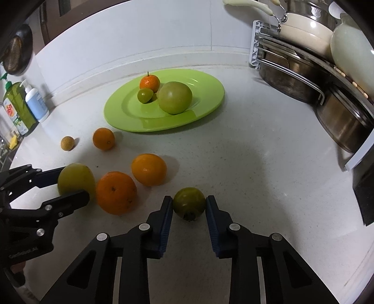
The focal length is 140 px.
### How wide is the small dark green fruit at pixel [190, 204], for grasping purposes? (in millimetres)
Edge to edge, the small dark green fruit at pixel [190, 204] spans 27 mm.

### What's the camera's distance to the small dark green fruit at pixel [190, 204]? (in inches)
The camera sees the small dark green fruit at pixel [190, 204] at a depth of 4 in.

